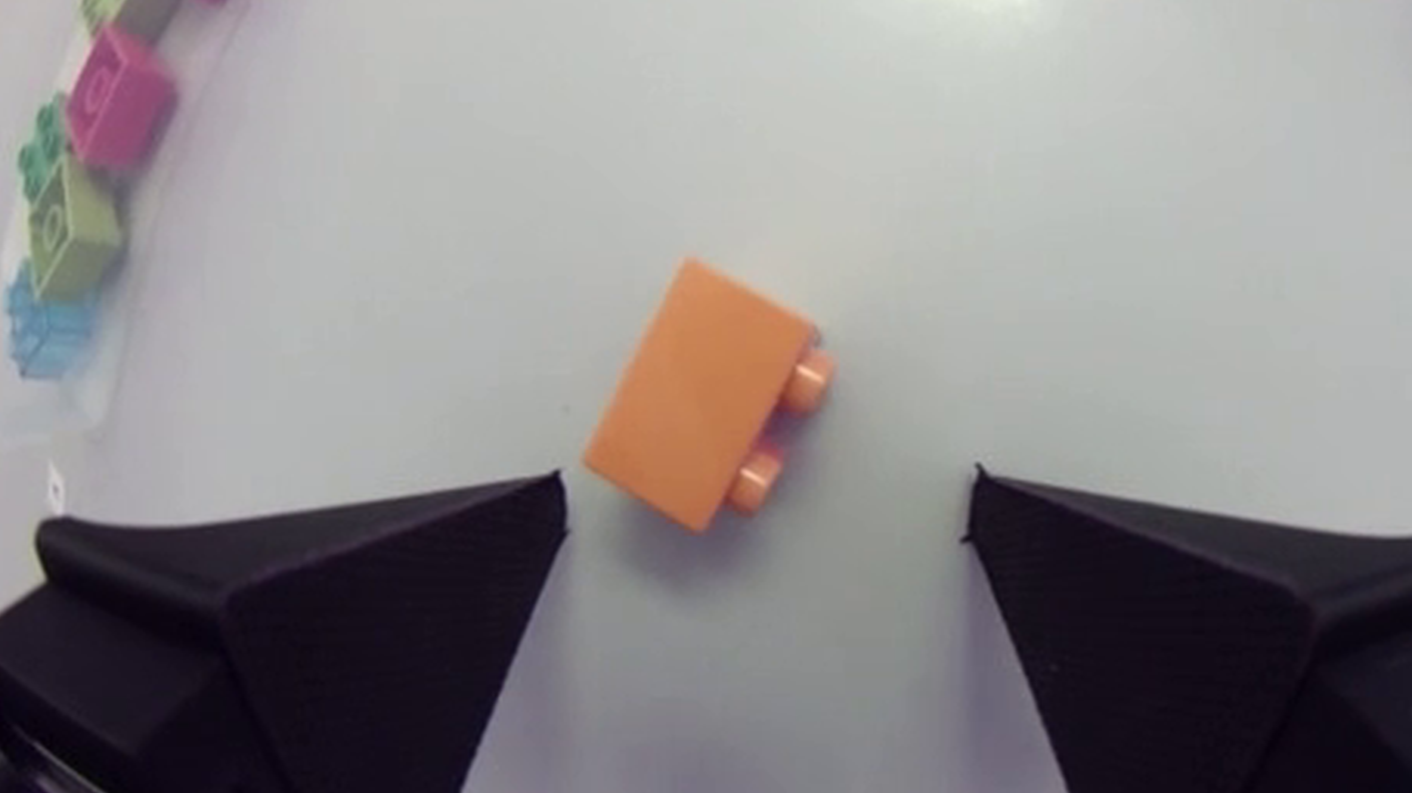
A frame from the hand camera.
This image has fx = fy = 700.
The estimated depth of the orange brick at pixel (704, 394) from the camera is 9.2 cm.
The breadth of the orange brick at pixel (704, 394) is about 2.2 cm.
